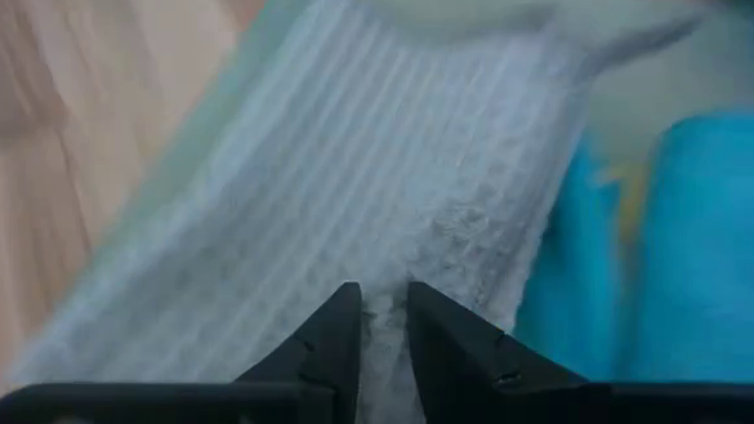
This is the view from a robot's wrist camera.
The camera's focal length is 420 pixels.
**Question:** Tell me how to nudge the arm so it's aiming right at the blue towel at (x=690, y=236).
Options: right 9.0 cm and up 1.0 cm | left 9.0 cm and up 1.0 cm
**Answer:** right 9.0 cm and up 1.0 cm

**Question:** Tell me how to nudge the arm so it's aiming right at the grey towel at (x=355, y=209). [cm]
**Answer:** left 0.6 cm and up 0.2 cm

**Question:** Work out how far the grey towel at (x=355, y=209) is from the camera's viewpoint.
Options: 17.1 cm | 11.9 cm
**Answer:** 17.1 cm

